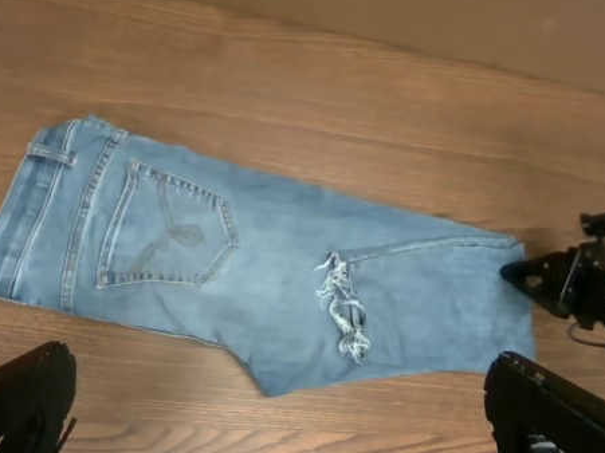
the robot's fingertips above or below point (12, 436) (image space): above
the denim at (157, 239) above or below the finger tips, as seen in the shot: above
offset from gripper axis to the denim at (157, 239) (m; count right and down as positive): -0.147, 0.180
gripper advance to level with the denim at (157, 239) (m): 0.373
